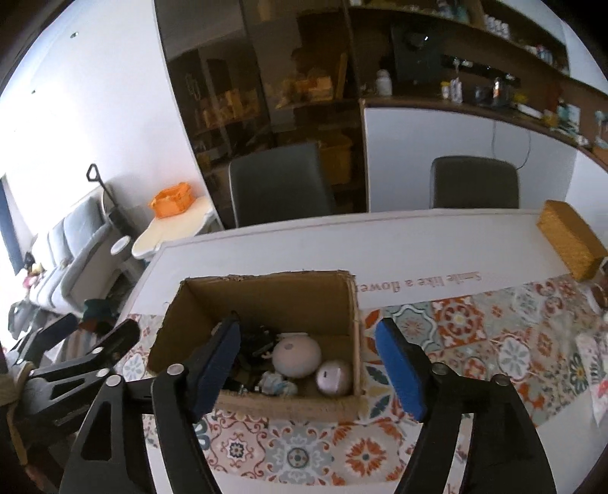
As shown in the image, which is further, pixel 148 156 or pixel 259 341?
pixel 148 156

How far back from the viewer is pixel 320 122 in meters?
0.98

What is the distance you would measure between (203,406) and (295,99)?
1188 millimetres

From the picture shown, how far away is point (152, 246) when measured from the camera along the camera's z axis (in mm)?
1184

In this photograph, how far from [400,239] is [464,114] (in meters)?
0.78

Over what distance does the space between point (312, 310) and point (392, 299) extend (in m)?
0.17

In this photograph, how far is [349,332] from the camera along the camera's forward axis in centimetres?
34.7

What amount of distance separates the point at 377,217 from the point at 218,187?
0.98m

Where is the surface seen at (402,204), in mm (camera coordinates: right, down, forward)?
(459, -275, 1043)

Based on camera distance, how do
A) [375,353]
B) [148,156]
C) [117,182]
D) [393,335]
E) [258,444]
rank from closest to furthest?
[393,335] < [258,444] < [375,353] < [148,156] < [117,182]

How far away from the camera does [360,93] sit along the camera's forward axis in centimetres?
80.0

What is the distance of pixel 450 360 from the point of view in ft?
0.96

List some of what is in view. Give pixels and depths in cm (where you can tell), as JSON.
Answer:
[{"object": "white figurine", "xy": [277, 382], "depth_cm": 29.5}, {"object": "woven box", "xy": [570, 238]}, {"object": "open cardboard box", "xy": [266, 293], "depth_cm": 30.3}]

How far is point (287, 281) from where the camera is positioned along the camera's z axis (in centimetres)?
28.4

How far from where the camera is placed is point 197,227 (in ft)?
4.00

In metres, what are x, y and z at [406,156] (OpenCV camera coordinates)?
(0.428, -0.459, 0.884)

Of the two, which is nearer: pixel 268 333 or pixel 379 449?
pixel 379 449

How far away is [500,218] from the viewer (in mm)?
512
